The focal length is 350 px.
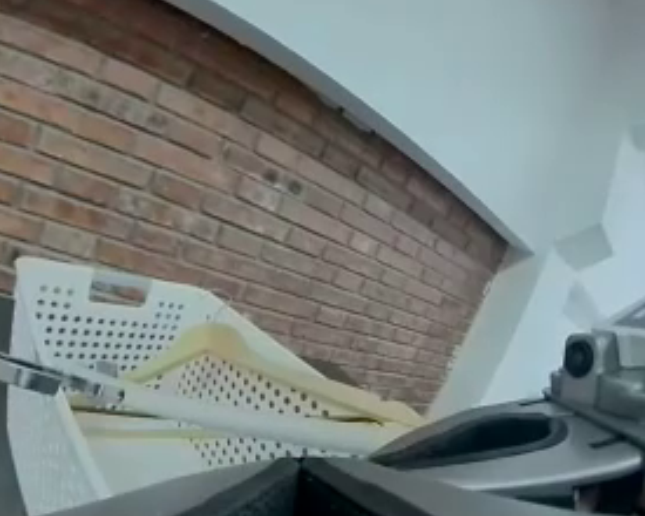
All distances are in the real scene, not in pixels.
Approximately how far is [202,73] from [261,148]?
0.214m

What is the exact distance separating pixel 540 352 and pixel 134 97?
74.47 inches

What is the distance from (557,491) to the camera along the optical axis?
0.290 feet

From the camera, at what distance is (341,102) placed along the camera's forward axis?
804 mm

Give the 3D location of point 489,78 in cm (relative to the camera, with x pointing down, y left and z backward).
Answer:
(-54.1, -50.1, -97.0)

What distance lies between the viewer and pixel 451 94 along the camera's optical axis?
907mm

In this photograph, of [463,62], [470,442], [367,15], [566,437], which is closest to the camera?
[566,437]

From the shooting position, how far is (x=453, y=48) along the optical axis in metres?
0.868

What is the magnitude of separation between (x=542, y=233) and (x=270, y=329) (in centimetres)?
119.6

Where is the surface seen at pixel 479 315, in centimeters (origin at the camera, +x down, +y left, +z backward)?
(25.0, -70.4, -151.1)

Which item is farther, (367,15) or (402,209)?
(402,209)

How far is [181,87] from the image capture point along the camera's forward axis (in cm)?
68.0

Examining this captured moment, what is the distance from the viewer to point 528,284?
1.388 m

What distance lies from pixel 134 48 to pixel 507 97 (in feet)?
3.470

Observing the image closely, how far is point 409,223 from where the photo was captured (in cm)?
113.9

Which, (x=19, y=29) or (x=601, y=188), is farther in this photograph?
(x=601, y=188)

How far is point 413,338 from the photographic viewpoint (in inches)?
51.74

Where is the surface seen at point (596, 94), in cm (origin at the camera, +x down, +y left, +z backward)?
(-76.0, -125.9, -135.4)

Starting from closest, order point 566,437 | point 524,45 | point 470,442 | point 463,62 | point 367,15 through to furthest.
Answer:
point 566,437, point 470,442, point 367,15, point 463,62, point 524,45

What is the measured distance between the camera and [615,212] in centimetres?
129.6

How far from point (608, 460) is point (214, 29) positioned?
87.9cm

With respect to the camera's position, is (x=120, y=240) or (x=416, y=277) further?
(x=416, y=277)

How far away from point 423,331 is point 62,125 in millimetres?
1298
